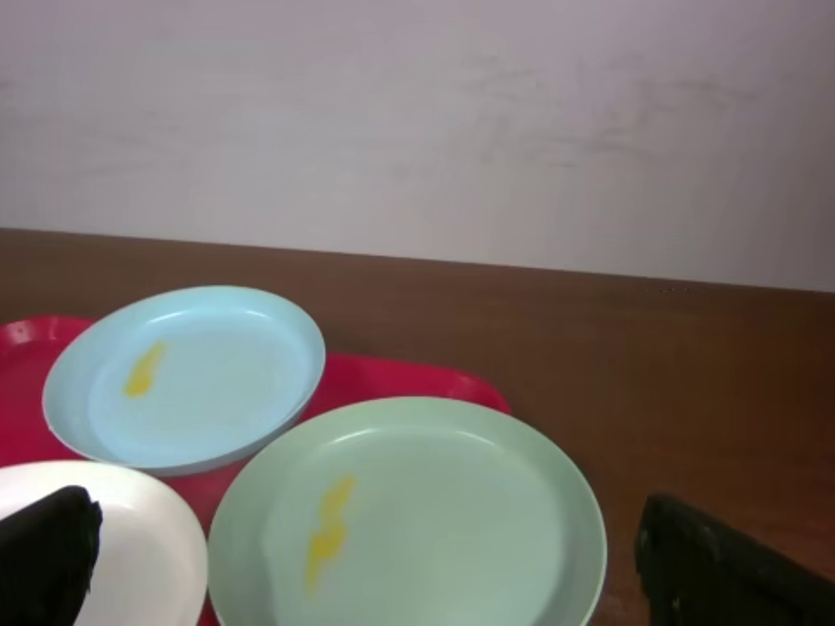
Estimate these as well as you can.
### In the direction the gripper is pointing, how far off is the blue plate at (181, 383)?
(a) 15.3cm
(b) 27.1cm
b

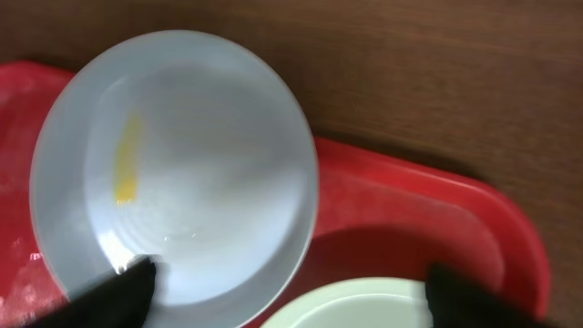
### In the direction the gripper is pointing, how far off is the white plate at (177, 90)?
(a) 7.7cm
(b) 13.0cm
b

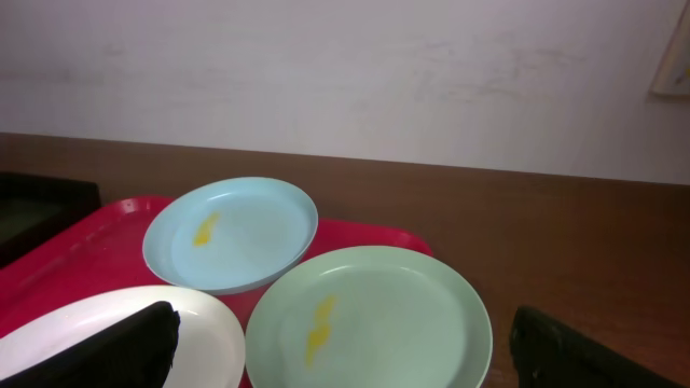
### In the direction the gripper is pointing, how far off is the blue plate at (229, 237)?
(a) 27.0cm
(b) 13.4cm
a

